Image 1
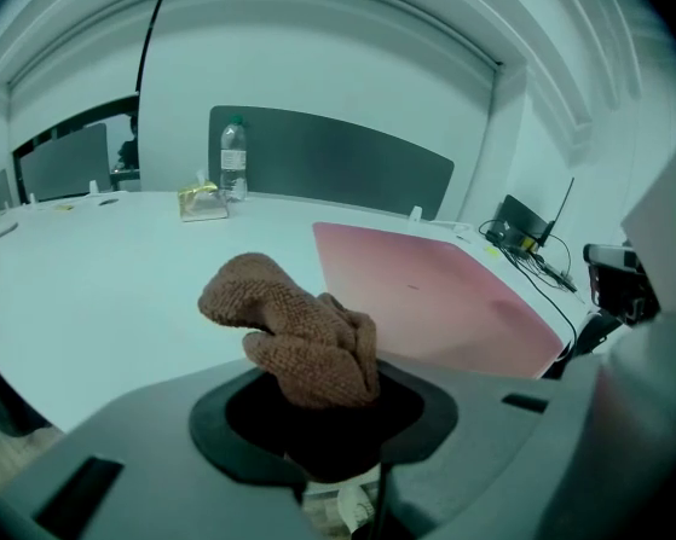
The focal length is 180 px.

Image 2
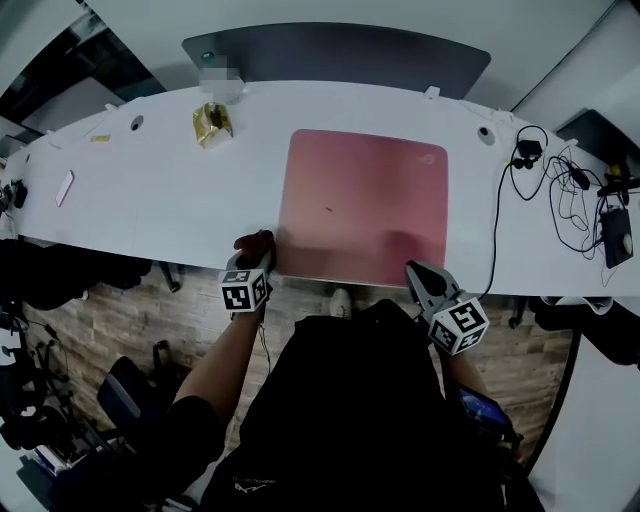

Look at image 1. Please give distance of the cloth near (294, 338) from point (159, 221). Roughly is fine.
Estimated: 16in.

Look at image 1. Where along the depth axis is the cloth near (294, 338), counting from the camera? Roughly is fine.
Around 3in.

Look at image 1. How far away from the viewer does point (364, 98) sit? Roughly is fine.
Looks like 23in.

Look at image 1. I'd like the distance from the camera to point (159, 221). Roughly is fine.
Its depth is about 10in.

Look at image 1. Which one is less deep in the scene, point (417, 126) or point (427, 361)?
That would be point (427, 361).

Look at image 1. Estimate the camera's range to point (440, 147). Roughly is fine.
Close to 30in.

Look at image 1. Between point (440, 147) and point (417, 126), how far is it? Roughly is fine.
Just about 7in.

